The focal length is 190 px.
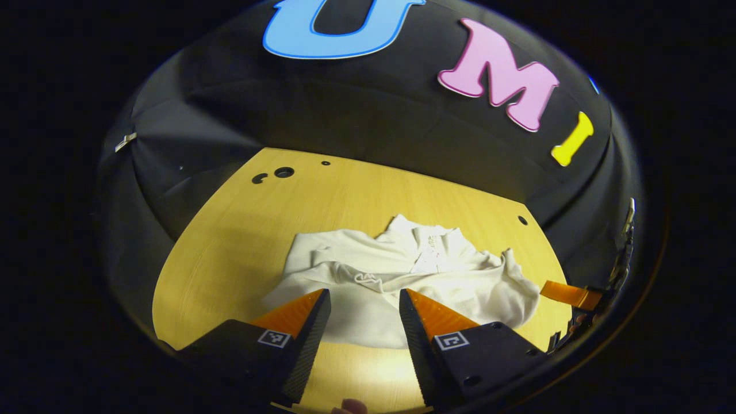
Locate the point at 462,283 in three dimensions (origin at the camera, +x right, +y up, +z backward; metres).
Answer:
(0.176, -0.152, -0.284)

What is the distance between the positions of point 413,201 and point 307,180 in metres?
0.277

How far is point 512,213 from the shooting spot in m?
0.523

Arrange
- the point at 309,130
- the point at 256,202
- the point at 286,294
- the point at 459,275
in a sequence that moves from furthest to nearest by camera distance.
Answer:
the point at 309,130 → the point at 256,202 → the point at 459,275 → the point at 286,294

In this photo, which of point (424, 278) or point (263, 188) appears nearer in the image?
point (424, 278)

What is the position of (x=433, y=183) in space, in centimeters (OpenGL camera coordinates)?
(20.9, 9.9, -54.6)

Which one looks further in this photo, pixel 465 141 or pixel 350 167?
pixel 350 167

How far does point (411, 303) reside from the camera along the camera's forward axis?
11.2 cm

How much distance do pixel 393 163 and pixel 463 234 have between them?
28.9 centimetres

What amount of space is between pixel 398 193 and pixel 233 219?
40.3 cm

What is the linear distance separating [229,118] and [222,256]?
1.374 ft

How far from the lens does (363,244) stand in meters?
0.324

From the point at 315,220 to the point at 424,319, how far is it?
307 mm

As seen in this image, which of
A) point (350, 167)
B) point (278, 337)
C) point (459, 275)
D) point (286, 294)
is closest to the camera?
point (278, 337)

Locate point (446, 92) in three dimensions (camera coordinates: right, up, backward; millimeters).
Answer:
(156, 263, -265)

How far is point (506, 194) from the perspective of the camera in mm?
544

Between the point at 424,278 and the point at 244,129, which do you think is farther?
the point at 244,129

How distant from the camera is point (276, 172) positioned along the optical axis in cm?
45.2

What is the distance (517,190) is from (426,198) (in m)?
0.386

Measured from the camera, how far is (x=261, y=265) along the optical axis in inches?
10.09

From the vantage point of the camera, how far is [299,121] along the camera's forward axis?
0.385 meters

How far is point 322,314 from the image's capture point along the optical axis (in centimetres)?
10.4

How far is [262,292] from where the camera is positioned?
0.728ft
